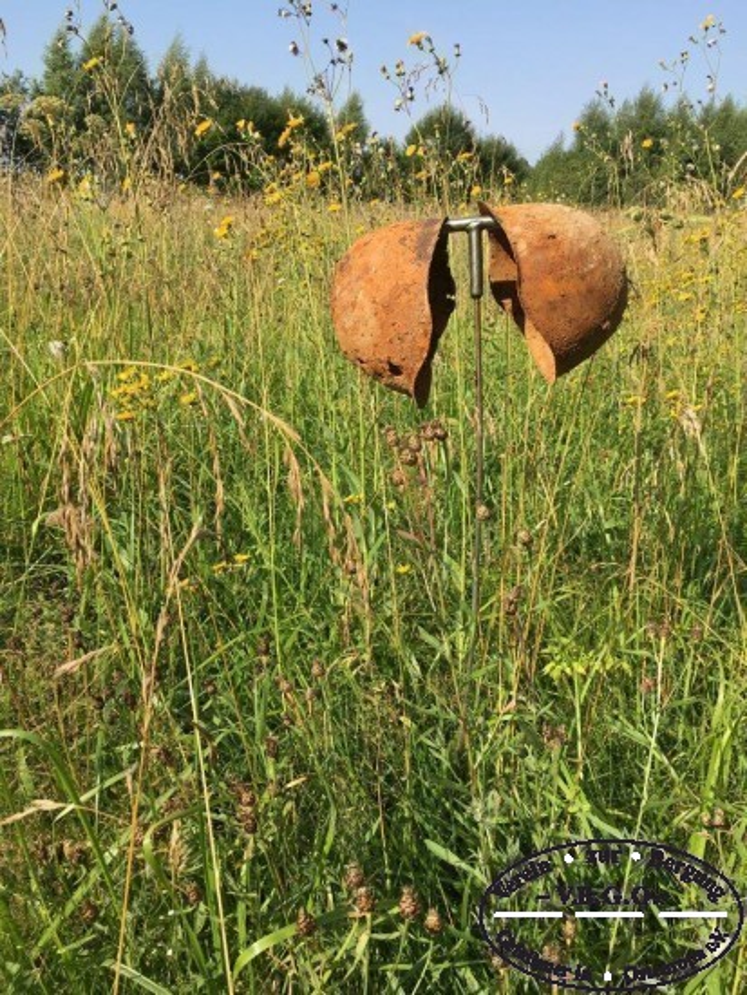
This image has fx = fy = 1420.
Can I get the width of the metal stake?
The metal stake has a width of 1 centimeter.

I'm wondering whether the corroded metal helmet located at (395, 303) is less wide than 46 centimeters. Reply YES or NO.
YES

